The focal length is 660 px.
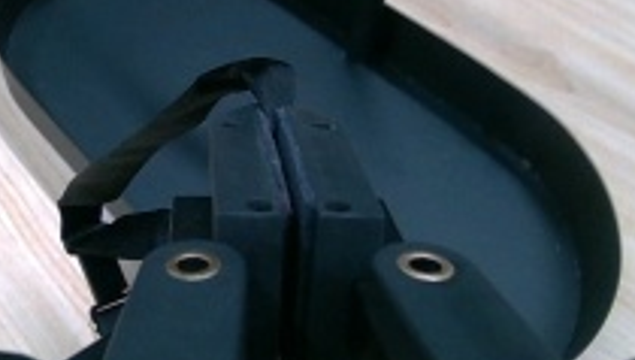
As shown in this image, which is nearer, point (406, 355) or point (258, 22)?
point (406, 355)

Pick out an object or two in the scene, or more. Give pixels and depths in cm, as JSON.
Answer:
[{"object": "black oval metal tray", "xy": [31, 101], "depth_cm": 25.2}]

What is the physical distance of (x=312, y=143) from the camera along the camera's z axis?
0.318 ft

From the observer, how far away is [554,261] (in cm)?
26.8

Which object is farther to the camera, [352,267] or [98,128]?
[98,128]

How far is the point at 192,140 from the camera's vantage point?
28.1 cm

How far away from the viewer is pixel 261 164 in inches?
3.65

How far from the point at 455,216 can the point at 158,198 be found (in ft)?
0.39

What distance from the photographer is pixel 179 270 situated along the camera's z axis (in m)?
0.07

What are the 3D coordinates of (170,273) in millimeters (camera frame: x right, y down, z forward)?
(-16, 10, 70)

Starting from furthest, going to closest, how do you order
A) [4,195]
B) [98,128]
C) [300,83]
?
[300,83]
[98,128]
[4,195]

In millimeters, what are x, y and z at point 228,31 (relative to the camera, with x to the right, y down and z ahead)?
(-45, -75, 325)

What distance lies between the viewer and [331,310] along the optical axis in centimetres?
8.3

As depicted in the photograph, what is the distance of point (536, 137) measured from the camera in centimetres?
28.2

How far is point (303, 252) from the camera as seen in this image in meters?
0.08

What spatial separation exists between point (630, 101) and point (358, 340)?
293 millimetres

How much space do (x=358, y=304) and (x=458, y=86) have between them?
0.23m

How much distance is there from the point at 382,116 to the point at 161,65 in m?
0.11
